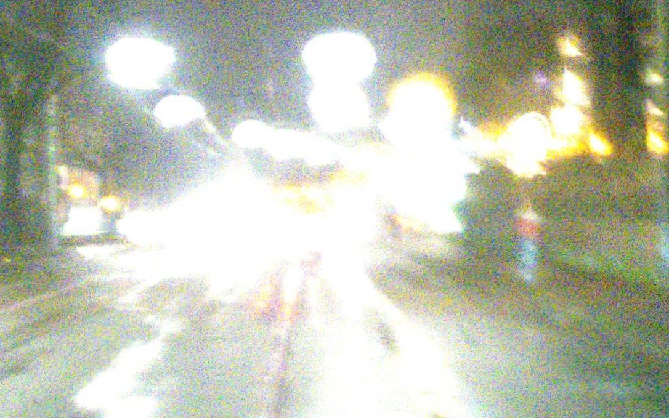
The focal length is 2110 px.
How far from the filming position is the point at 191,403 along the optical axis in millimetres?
15683

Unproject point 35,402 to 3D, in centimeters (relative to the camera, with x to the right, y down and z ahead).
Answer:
(-231, 148, 1624)

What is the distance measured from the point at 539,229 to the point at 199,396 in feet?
80.3

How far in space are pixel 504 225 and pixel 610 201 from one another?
25700 millimetres

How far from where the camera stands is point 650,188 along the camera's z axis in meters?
39.8

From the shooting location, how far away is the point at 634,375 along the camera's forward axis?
1911cm

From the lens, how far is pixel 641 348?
22.1m

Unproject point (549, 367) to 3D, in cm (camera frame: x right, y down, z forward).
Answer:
(206, 151, 2023)

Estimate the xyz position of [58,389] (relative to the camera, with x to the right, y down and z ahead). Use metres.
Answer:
(-2.30, 1.49, 17.55)

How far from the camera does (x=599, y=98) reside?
70.1 metres

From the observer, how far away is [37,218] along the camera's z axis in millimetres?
69866

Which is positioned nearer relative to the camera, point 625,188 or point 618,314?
point 618,314

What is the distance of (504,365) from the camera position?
782 inches

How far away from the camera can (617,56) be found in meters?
62.0

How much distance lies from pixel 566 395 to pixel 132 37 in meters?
50.5

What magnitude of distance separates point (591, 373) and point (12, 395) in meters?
5.47

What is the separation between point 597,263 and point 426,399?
3063 cm

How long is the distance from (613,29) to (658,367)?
42.4m

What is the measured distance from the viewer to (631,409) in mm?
15618
